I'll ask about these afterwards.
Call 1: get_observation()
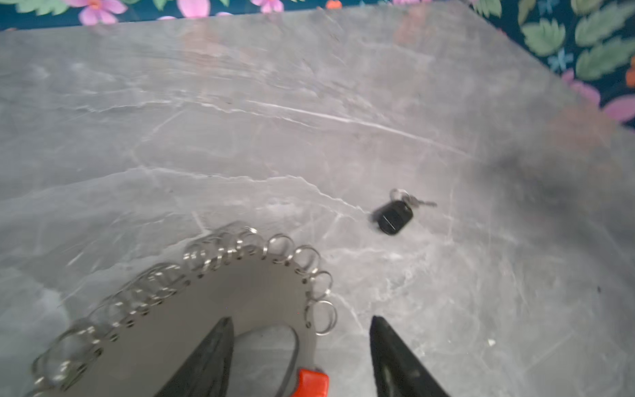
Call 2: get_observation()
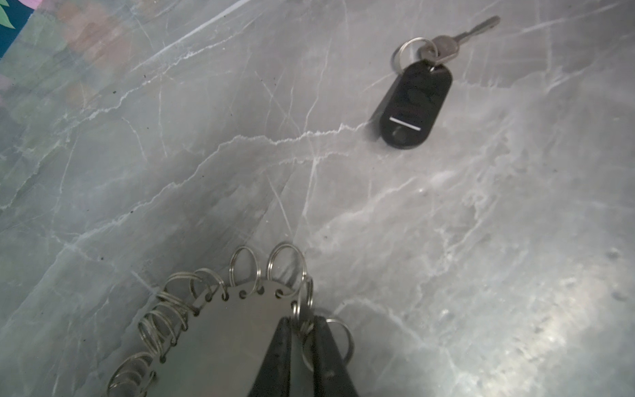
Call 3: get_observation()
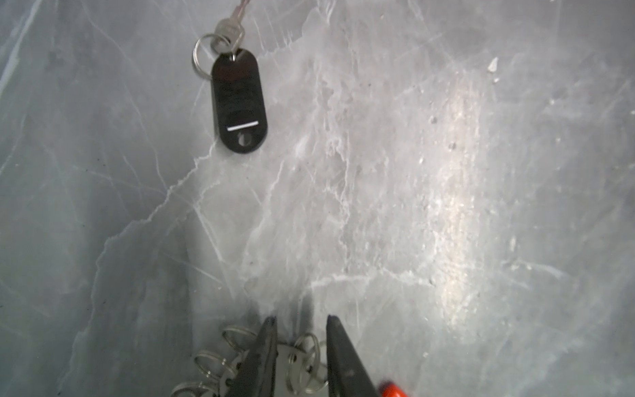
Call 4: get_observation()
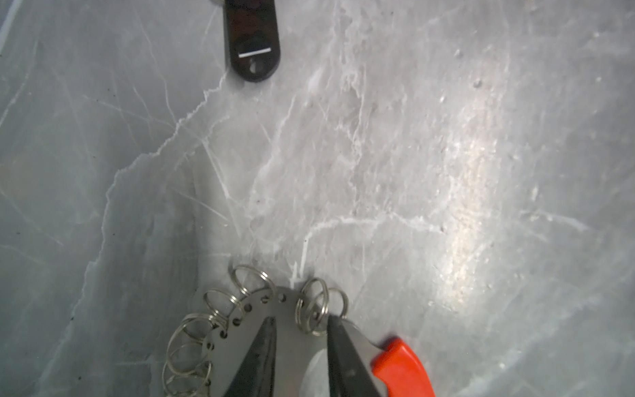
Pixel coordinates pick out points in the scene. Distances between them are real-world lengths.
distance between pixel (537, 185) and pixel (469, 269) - 4 cm
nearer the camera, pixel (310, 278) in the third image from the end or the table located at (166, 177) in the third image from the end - pixel (310, 278) in the third image from the end
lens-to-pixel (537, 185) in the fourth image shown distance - 10 cm
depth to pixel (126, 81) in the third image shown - 11 cm
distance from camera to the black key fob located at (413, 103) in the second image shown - 11 cm
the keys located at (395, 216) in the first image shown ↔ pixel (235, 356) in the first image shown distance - 17 cm
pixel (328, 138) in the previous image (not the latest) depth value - 11 cm
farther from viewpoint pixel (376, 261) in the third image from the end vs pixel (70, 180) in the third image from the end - pixel (70, 180) in the third image from the end
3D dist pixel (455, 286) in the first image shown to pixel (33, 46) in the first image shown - 50 cm
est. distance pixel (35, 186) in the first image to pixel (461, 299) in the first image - 36 cm
